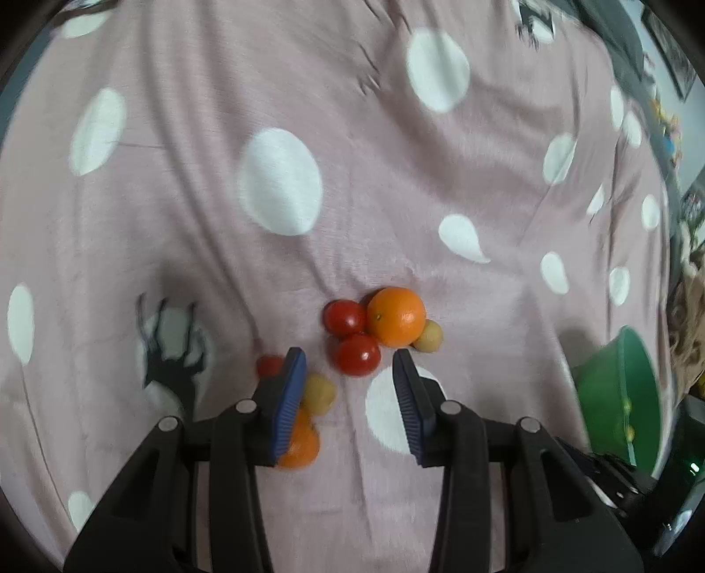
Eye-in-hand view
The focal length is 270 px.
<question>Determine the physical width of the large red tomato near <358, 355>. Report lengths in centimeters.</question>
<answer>3.2 cm.</answer>
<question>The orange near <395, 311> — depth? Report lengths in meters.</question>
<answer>0.185 m.</answer>
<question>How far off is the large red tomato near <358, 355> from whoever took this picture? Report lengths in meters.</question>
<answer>0.177 m.</answer>
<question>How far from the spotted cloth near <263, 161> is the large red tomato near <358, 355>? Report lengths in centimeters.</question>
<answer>14.1 cm.</answer>
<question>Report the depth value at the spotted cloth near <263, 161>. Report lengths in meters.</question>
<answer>0.153 m.</answer>
